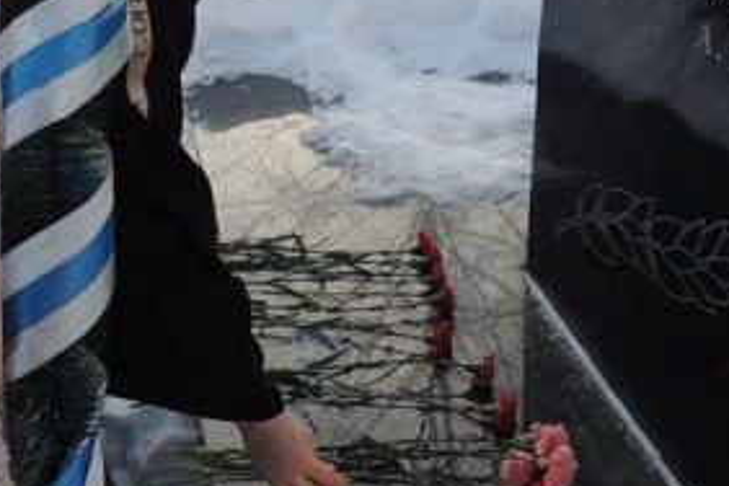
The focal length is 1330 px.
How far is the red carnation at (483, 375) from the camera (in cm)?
300.2
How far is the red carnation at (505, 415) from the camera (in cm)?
280.7
